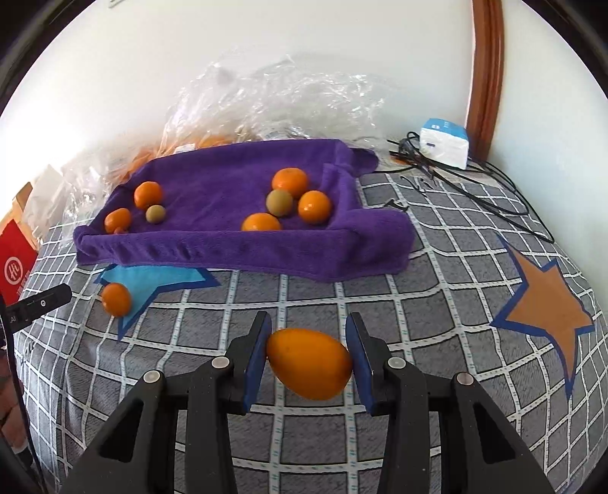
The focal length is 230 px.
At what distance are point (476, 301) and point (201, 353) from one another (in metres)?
0.213

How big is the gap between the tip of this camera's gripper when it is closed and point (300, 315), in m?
0.033

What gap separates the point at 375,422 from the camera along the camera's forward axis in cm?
10.9

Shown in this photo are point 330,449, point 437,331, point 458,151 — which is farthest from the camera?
point 458,151

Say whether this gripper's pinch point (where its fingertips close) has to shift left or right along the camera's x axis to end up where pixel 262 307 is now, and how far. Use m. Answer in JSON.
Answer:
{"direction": "left", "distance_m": 0.035}

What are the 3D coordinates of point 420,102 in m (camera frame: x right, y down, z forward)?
(0.246, -0.346, 0.387)

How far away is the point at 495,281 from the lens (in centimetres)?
16.4

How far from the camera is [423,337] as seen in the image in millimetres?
143

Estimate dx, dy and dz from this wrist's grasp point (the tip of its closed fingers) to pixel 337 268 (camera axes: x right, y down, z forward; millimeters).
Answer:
(21, -29, 45)

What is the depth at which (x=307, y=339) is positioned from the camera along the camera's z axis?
9.3 centimetres

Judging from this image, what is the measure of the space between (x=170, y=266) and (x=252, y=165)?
0.638 feet

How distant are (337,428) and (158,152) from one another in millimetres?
517

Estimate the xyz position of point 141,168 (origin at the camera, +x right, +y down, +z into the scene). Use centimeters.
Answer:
(-28.4, -15.5, 30.3)

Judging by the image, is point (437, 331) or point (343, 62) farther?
point (343, 62)

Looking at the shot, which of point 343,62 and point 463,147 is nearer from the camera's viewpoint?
point 463,147

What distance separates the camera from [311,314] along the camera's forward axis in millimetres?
161

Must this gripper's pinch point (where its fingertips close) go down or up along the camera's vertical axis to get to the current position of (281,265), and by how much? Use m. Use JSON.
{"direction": "up", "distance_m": 0.032}

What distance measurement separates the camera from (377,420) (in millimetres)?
109

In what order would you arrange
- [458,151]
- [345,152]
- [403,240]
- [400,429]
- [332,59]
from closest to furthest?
[400,429], [403,240], [345,152], [458,151], [332,59]

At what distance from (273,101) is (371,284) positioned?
37.0 centimetres

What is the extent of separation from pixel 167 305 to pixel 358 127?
1.299 ft

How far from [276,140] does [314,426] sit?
0.337 metres

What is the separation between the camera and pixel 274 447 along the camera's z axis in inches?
3.94

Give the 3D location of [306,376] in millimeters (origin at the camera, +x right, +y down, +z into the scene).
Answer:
(-1, 47, 85)

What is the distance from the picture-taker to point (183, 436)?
0.101 meters

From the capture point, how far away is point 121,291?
0.158m
